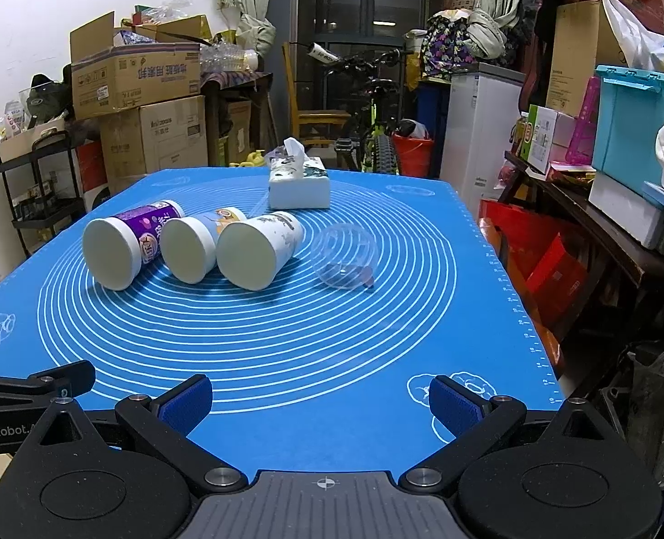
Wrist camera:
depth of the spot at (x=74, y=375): 135mm.
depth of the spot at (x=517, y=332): 281mm.
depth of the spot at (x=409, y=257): 391mm.
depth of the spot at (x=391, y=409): 210mm.
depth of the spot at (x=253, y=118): 1809mm.
